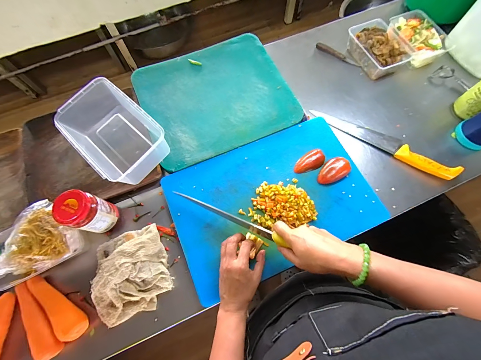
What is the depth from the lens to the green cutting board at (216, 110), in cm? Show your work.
Opposite edges: (160, 164), (303, 112)
Real span across the line of sight ≈ 41.4 cm
Apparent span = √((303 − 160)² + (164 − 112)²) = 152 px
Focal length ≈ 230 px
Depth = focal length × real span ÷ apparent span = 230 × 41.4 ÷ 152 = 62.6 cm
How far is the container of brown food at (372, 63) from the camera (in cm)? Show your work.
Opposite edges: (357, 24), (392, 72)
Real span across the line of sight ≈ 17.5 cm
Apparent span = √((392 − 357)² + (72 − 24)²) = 59 px
Depth = focal length × real span ÷ apparent span = 230 × 17.5 ÷ 59 = 68.2 cm
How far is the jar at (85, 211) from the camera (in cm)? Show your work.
Opposite edges: (53, 202), (118, 218)
Real span across the line of sight ≈ 14.0 cm
Apparent span = √((118 − 53)² + (218 − 202)²) = 67 px
Depth = focal length × real span ÷ apparent span = 230 × 14.0 ÷ 67 = 48.1 cm
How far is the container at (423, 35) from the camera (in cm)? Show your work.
Opposite edges: (399, 14), (431, 62)
Real span across the line of sight ≈ 17.3 cm
Apparent span = √((431 − 399)² + (62 − 14)²) = 58 px
Depth = focal length × real span ÷ apparent span = 230 × 17.3 ÷ 58 = 68.6 cm
